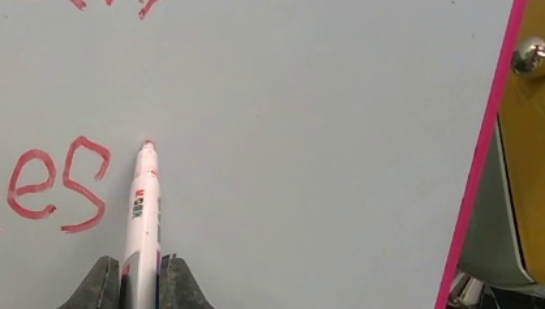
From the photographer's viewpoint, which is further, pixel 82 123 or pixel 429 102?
pixel 429 102

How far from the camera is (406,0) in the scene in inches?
9.09

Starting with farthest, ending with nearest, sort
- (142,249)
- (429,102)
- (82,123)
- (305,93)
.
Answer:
(429,102) > (305,93) > (82,123) > (142,249)

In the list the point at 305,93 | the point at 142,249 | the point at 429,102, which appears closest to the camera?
the point at 142,249

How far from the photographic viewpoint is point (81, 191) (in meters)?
0.205

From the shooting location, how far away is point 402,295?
279 mm

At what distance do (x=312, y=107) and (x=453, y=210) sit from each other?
8.9 centimetres

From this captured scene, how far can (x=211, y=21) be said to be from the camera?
0.673ft

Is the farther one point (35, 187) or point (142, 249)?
point (35, 187)

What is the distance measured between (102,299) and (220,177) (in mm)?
122

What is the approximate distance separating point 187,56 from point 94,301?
120 mm

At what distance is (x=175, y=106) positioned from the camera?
0.209 m

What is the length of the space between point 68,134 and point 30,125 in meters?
0.014

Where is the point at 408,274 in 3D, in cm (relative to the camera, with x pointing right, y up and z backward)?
(6.2, -5.6, -27.5)

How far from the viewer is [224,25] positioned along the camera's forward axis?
0.207 meters

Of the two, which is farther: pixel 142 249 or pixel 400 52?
pixel 400 52

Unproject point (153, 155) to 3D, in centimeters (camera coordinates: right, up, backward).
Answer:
(-4.4, 0.0, -20.5)

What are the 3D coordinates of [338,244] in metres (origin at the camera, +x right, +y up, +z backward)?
(0.028, -0.040, -0.256)

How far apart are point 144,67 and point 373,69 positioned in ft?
0.298

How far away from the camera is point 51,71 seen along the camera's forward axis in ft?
0.619

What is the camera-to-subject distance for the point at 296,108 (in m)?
0.228

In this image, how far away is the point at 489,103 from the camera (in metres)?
0.260

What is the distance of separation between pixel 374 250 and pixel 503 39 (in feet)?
0.332
